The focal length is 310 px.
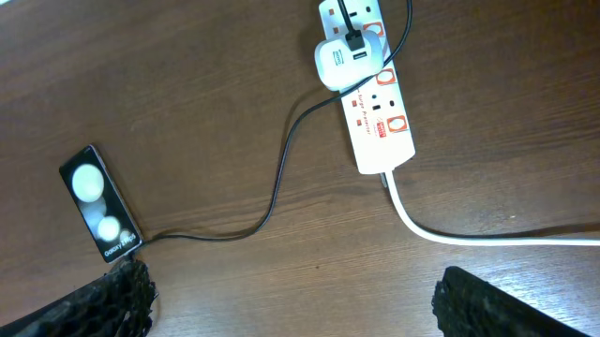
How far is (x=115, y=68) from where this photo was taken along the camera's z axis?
17.23 inches

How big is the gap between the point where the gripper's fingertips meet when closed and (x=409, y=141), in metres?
0.279

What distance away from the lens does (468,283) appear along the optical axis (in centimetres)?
8.0

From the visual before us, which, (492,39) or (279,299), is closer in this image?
(492,39)

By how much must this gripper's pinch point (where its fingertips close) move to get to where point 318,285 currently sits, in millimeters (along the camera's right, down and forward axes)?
(26, 114, 288)

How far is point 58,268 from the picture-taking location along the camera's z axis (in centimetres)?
46.6

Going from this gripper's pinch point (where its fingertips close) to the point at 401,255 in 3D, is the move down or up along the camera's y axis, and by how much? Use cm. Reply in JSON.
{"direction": "down", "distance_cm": 6.9}

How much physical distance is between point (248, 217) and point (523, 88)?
35.4 cm

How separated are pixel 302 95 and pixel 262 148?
0.276ft

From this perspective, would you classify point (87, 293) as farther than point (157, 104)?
No

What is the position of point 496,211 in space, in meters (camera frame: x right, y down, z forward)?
(0.224, 0.049, 0.340)

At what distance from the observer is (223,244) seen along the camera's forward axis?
40.8 cm

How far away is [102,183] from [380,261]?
0.397 m

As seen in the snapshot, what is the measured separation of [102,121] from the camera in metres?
0.444

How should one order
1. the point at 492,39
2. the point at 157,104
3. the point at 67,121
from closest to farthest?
the point at 492,39
the point at 157,104
the point at 67,121

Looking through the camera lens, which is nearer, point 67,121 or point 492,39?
point 492,39

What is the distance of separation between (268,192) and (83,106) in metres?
0.312

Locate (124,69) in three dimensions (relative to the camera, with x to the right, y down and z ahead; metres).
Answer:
(-0.249, -0.141, 0.435)

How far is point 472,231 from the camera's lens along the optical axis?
345 millimetres

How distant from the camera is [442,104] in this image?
0.349 m

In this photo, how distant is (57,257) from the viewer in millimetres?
466

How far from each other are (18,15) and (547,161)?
2.482 feet

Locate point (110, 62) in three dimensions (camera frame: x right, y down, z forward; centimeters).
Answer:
(-27.3, -15.4, 43.9)

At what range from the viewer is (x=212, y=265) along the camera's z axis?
16.23 inches

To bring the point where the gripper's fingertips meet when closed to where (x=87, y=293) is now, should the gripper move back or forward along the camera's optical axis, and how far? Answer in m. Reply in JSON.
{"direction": "back", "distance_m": 0.025}

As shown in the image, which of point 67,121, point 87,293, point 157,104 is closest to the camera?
point 87,293

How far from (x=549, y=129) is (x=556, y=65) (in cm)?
6.9
